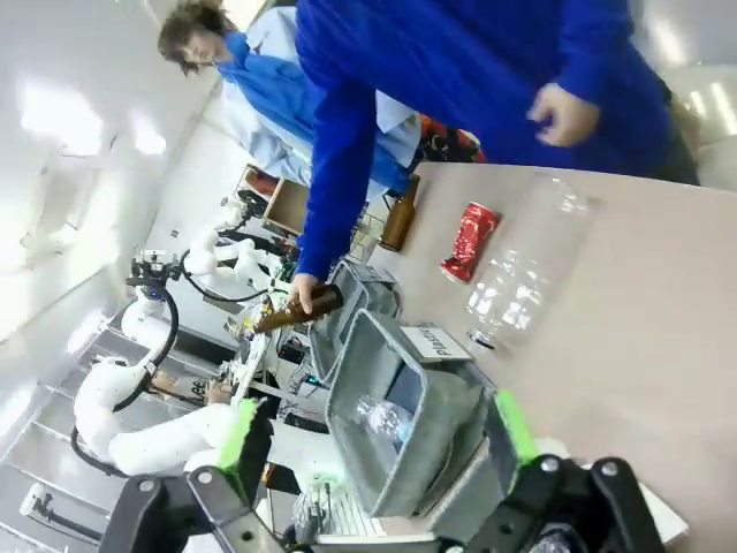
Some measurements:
In three-dimensional space, how far apart are the surface at 627,307 and the red can at pixel 469,241 (centimetres)? Answer in JSON.
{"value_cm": 30.5}
Distance from the surface at 42,461 to the surface at 321,225 (centimetres)? Answer in JSON.
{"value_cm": 360.7}
For this photo, is the red can at pixel 469,241 or the surface at 627,307 closer to the camera? Answer in JSON.
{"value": "surface at 627,307"}
Not the pixel distance, the real one: how far is the surface at 198,486 from the surface at 675,46 (centimetres)? Answer in JSON.
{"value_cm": 202.1}
Which object lies further away from the lens, the surface at 198,486 or the surface at 152,84? Answer in JSON.
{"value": "surface at 152,84"}
I want to know how far the surface at 321,225 is from the camera. Give it in centimetres. Answer in JSON.
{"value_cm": 77.8}
Please identify which of the surface at 675,46 and the surface at 237,461 is nearest the camera. Answer in JSON.
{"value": "surface at 237,461"}
